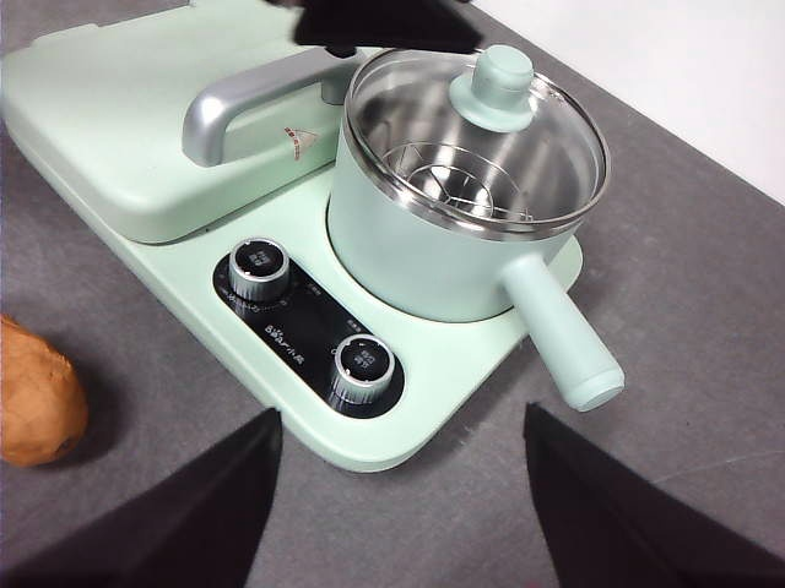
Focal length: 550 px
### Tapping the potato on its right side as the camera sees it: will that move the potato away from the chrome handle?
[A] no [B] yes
[B] yes

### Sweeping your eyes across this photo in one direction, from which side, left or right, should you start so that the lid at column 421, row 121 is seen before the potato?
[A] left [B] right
[B] right

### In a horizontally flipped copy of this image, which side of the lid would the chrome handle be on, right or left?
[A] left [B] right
[B] right

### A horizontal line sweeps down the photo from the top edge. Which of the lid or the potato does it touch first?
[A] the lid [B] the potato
[A] the lid

